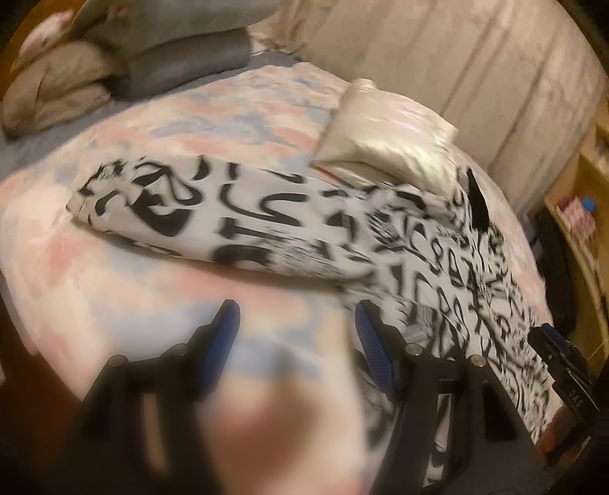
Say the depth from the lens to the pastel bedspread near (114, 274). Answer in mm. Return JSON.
{"estimate_mm": 175}

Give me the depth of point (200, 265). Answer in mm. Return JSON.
{"estimate_mm": 219}

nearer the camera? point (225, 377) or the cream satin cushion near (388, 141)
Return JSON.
{"estimate": "point (225, 377)"}

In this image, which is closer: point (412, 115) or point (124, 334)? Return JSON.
{"estimate": "point (124, 334)"}

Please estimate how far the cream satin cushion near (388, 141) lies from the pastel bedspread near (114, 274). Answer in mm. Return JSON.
{"estimate_mm": 444}

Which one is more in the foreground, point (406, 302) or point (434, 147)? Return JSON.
{"estimate": "point (406, 302)"}

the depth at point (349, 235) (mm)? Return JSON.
{"estimate_mm": 330}

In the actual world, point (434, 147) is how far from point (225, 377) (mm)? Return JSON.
{"estimate_mm": 504}

